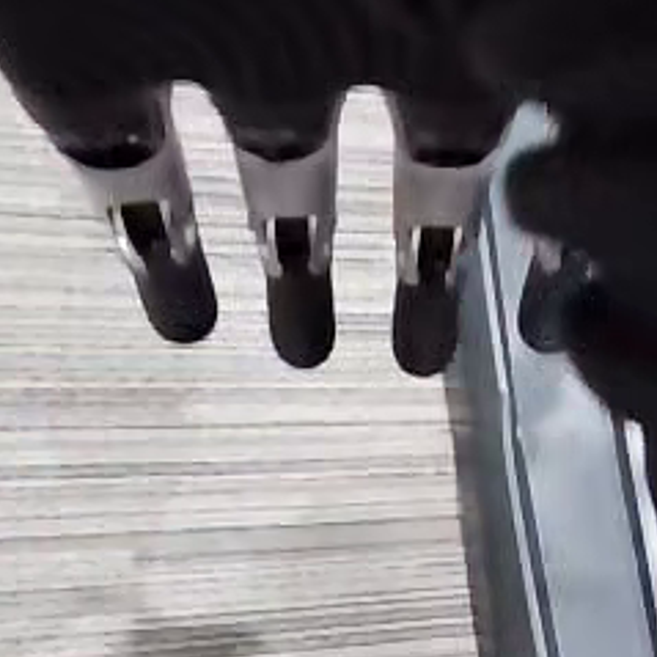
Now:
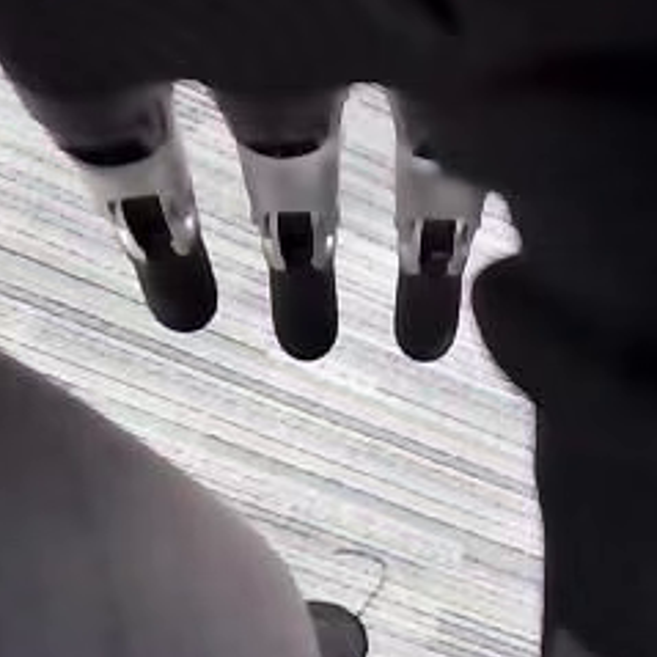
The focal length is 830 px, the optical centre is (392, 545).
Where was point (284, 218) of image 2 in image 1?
on the gripper
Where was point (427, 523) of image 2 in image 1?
[80, 544]
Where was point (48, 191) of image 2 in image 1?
out of view
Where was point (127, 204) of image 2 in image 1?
on the gripper
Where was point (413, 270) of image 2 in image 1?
on the gripper
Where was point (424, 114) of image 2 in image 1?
on the gripper
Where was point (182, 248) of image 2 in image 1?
on the gripper
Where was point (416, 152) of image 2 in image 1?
on the gripper
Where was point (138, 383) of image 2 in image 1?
out of view
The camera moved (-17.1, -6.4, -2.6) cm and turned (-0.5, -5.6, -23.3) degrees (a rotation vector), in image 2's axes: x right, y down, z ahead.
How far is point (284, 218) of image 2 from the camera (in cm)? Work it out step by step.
In image 1: it moves with the camera, so can't triangulate
Depth ~ 14.3 cm
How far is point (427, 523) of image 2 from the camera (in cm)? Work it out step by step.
In image 1: (80, 544)
Lens distortion: small
With the camera's turn undone = (80, 544) rotated by (0.5, 5.6, 23.3) degrees = (194, 433)
Shift in x = 194 - 427 = -233 px
Pixels from centre = 194 - 392 = -198 px
Depth = (focal length * move right - pixels from centre * move ahead) / shift = (830 * (-17.1) - (-198) * (-2.6)) / (-233) = (-14193 - 514.8) / (-233) = -14707.8 / (-233) = 63.1 cm
